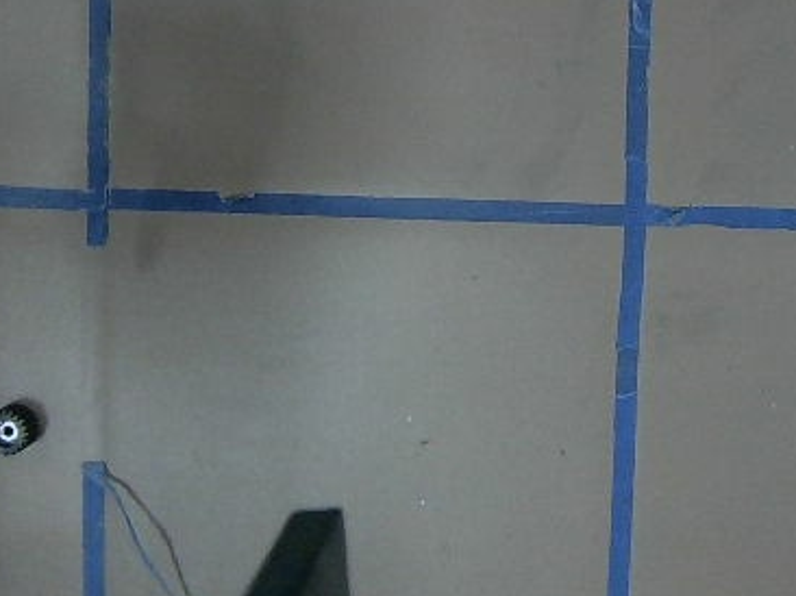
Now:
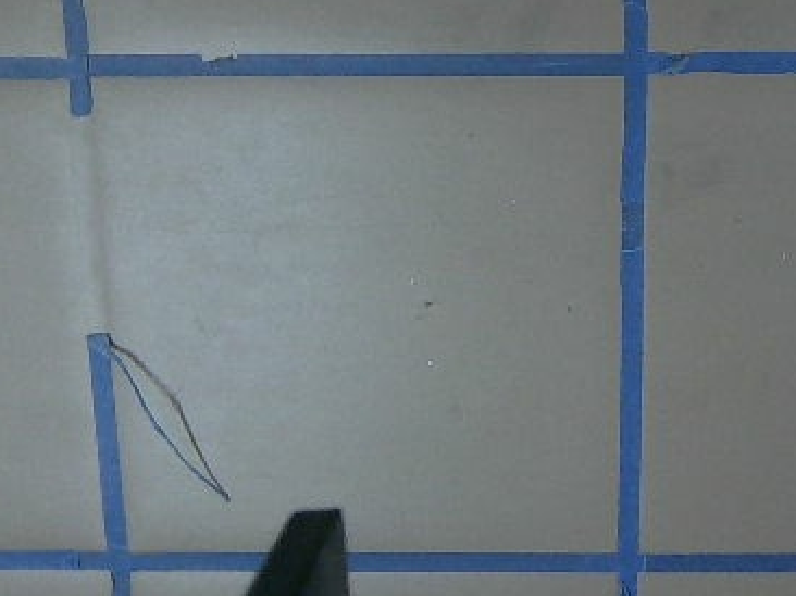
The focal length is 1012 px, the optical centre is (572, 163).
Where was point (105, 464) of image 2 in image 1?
out of view
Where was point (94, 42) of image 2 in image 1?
[115, 177]
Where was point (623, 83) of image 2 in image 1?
[622, 233]
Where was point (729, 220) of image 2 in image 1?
[721, 369]
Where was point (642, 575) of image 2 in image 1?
out of view
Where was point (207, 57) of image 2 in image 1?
[224, 195]
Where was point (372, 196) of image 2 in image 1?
[375, 334]
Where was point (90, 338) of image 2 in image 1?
[86, 466]
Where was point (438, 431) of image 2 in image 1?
[427, 572]
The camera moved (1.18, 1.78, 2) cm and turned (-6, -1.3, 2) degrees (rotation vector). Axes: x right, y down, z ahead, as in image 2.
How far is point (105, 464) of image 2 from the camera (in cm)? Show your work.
Same point in image 1: out of view, so can't triangulate
Estimated depth ≈ 47.9 cm
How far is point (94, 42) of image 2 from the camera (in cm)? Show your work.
Same point in image 1: (115, 177)
Lens distortion: small
Without the rotation = (115, 177) rotated by (6, 1.3, -2) degrees = (140, 87)
Shift in x = 140 - 94 = 46 px
Pixels from centre = 140 - 572 = -432 px
Depth = (focal length × move right - pixels from centre × move ahead) / shift = (1012 × 1.18 - (-432) × 2) / 46 = (1194.16 - (-864)) / 46 = 2058.16 / 46 = 44.7 cm
